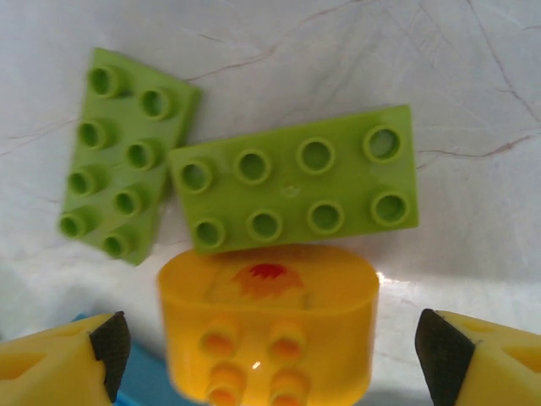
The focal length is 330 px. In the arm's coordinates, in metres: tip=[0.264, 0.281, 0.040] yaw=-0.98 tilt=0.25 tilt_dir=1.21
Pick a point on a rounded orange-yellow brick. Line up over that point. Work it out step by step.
Rounded orange-yellow brick: pixel (266, 317)
Going straight down, the gripper lands at: (271, 329)
Gap right in the image ≈ 0.001 m
Gap up in the image ≈ 0.012 m
Image right, in the arm's axes = (cos(yaw), sin(yaw)) = (cos(-0.98), sin(-0.98)) = (0.557, -0.830)
Image up, in the arm's axes = (-sin(yaw), cos(yaw)) = (0.830, 0.557)
Move = gap right · image right + gap up · image up = 0.001 · (0.557, -0.830) + 0.012 · (0.830, 0.557) = (0.011, 0.006) m
Target = tip + move = (0.264, 0.281) + (0.011, 0.006) = (0.275, 0.287) m
Distance to move = √(0.011² + 0.006²) = 0.013 m
Already lined up (within 0.02 m)? 0.013 < 0.02, so yes
